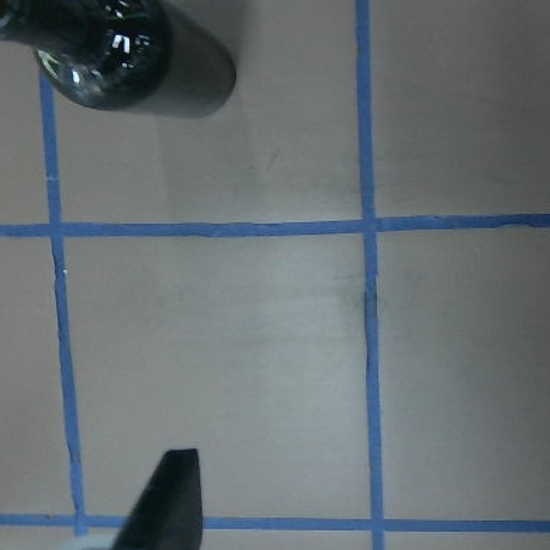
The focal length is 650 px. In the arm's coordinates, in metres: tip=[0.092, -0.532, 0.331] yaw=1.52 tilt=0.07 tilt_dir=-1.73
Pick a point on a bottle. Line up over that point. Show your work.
Bottle: at (110, 44)
Spot straight below the gripper: (389, 261)
Gap right in the image ~ -0.130 m
Gap up in the image ~ 0.131 m
Image right, in the arm's axes = (cos(yaw), sin(yaw)) = (cos(1.52), sin(1.52)) = (0.051, 0.999)
Image up, in the arm's axes = (-sin(yaw), cos(yaw)) = (-0.999, 0.051)
Move = gap right * image right + gap up * image up = -0.130 * (0.051, 0.999) + 0.131 * (-0.999, 0.051) = (-0.137, -0.123) m
New position = tip + move = (0.092, -0.532) + (-0.137, -0.123) = (-0.045, -0.655) m
Length of the move = sqrt((-0.137)**2 + (-0.123)**2) = 0.184 m
Already lined up (within 0.02 m)? 0.184 >= 0.02, so no
